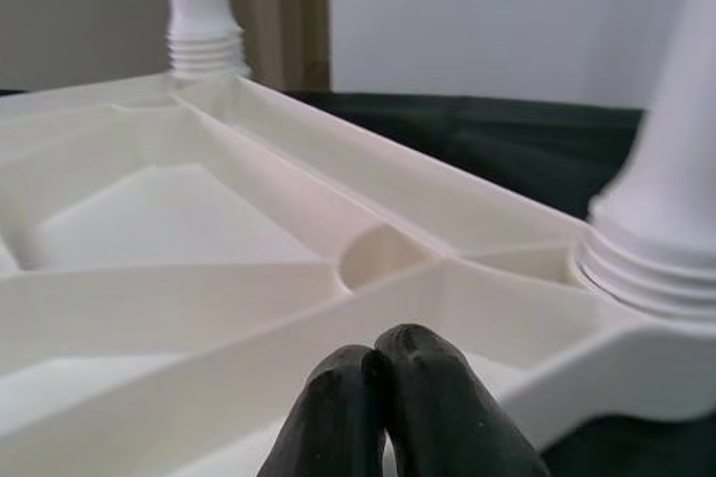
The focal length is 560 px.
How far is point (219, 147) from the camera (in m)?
0.300
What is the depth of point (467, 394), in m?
0.072
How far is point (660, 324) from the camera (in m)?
0.148
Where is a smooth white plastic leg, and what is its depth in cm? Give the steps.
Position in the image: (682, 241)
Edges: (677, 33), (677, 317)
Apparent size = 317 - 33 = 284 px
Real size ≈ 7.0 cm
Depth = focal length · real size / apparent size = 560 · 7.0 / 284 = 13.8 cm
